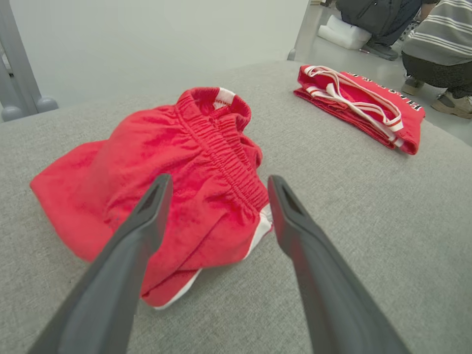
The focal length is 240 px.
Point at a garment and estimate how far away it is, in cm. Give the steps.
Location: (362, 102)
Edges: (301, 67), (419, 134)
Apparent size = sqrt((419 - 301)^2 + (134 - 67)^2) = 136 px
Physical size ≈ 18.9 cm
Distance = focal length * physical size / apparent size = 240 * 18.9 / 136 = 33.4 cm
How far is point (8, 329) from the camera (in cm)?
12.7
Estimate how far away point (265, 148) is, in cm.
27.5
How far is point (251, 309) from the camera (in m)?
0.155
